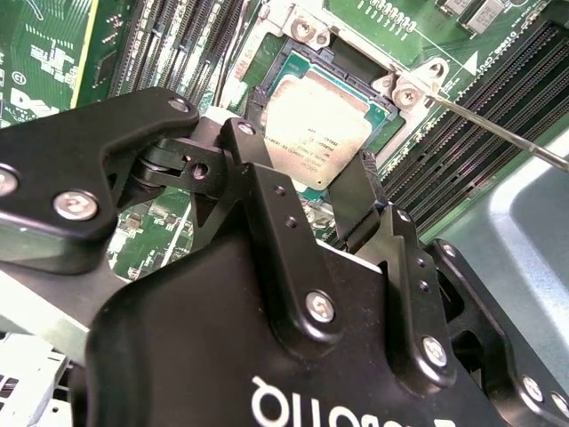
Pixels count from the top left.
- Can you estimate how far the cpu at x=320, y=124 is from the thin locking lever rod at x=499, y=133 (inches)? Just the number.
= 2.4
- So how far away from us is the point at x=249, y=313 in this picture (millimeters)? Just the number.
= 67
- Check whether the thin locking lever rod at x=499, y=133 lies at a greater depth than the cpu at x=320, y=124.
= nope
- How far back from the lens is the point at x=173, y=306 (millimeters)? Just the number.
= 60
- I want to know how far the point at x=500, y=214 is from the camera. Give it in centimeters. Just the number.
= 15.9
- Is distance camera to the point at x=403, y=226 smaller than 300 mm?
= yep
